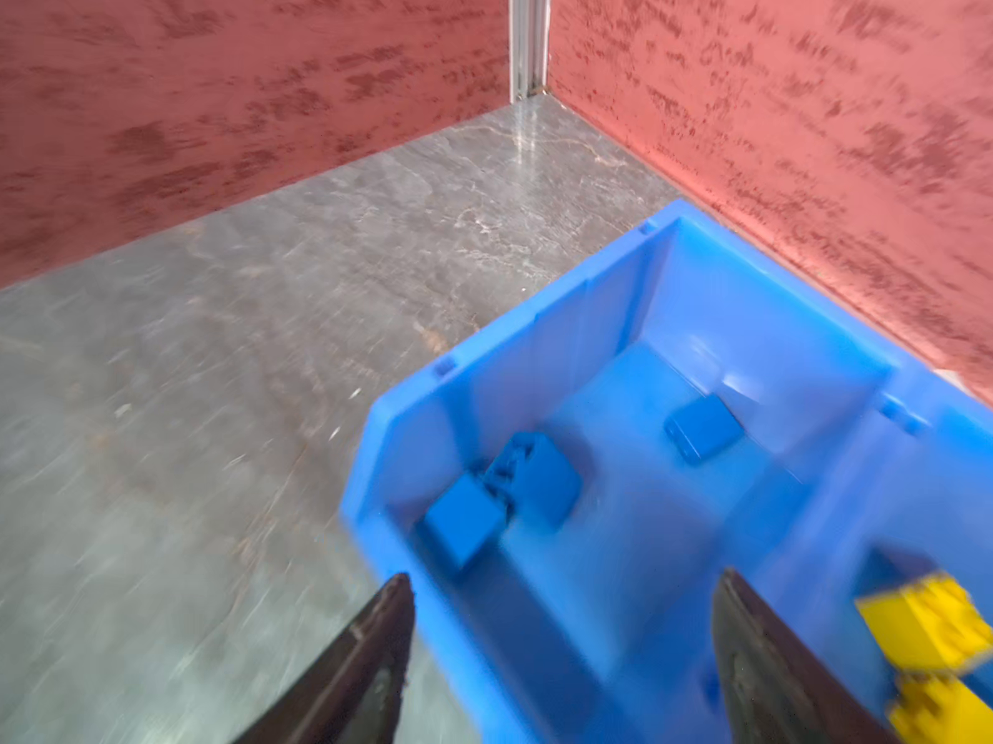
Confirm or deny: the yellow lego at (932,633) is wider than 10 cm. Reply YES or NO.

NO.

